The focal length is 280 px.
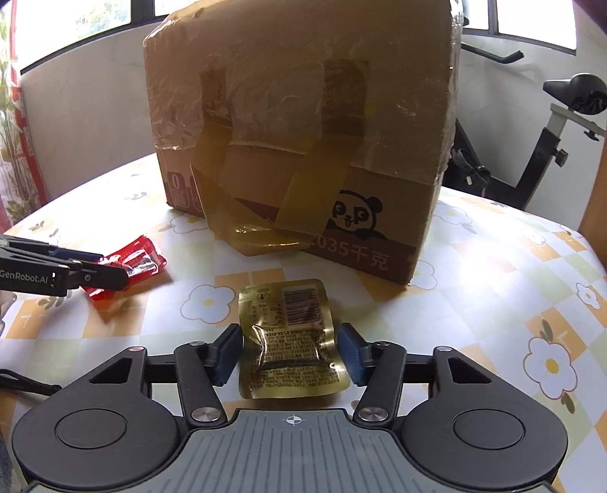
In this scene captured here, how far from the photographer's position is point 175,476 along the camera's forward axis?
3.8cm

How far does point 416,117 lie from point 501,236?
0.22 meters

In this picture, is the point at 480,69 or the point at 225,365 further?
the point at 480,69

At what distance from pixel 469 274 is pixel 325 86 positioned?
190 mm

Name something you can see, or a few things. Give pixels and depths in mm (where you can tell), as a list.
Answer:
- gold snack packet (290, 341): 132 mm
- exercise bike (539, 144)

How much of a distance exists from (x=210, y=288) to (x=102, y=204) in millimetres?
291

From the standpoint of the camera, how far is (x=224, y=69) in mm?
172

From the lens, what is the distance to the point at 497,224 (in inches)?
11.31

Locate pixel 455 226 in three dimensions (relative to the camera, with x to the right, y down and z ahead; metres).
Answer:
(0.183, -0.044, 0.278)

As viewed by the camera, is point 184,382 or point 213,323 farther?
point 213,323

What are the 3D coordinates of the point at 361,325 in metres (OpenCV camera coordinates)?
(0.046, 0.038, 0.179)

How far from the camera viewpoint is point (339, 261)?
0.738ft

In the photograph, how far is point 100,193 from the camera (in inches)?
15.64

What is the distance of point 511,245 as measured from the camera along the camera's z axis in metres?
0.25

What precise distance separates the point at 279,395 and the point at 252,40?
0.21 meters

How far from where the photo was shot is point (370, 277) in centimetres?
21.5

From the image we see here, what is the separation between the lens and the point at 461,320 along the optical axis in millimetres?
175
